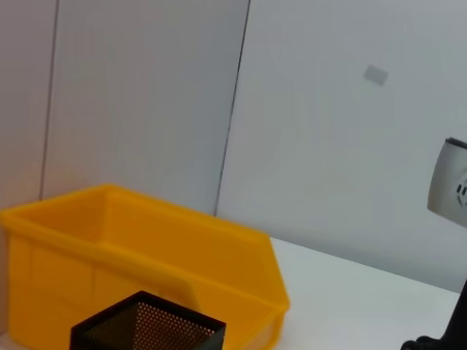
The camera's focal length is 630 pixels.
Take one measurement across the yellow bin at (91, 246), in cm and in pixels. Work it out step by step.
True size ~ 24.0 cm
Edge pixels: (9, 251), (281, 328)
Size in pixels = sqrt((281 - 9)**2 + (328 - 251)**2) = 283 px
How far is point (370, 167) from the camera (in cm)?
89.4
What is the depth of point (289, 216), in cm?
93.9
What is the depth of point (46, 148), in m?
0.551
